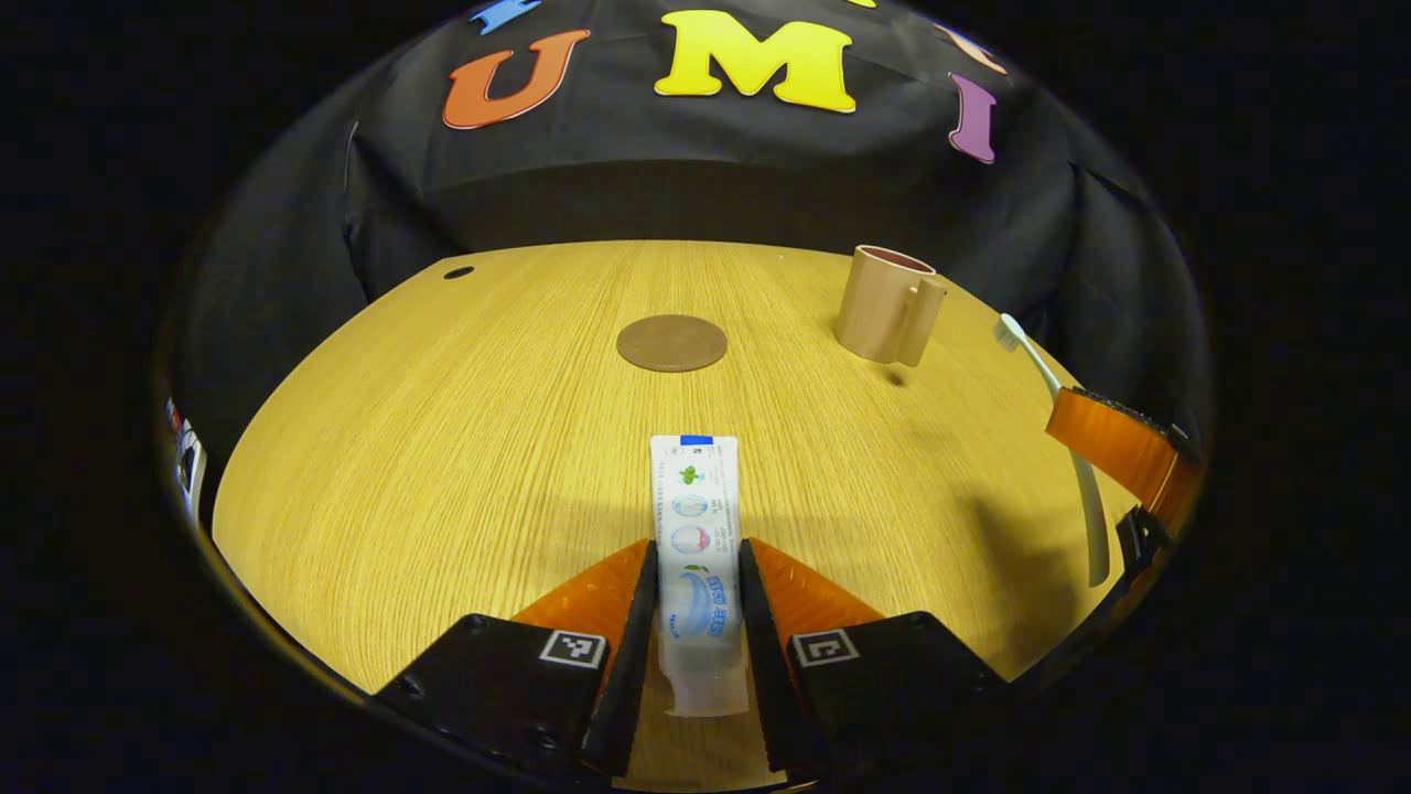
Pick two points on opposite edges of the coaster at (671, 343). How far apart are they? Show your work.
Physical size: about 9.4 cm
Opposite edges: (616, 343), (726, 343)
Apparent size = 726 - 616 = 110 px
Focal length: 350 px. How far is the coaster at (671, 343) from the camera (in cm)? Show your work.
Depth = focal length * physical size / apparent size = 350 * 9.4 / 110 = 29.9 cm
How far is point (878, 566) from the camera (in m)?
0.15
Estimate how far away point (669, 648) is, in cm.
10.3
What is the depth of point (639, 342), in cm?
29.4
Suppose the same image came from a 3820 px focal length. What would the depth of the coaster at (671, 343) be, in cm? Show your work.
Depth = focal length * physical size / apparent size = 3820 * 9.4 / 110 = 326.4 cm
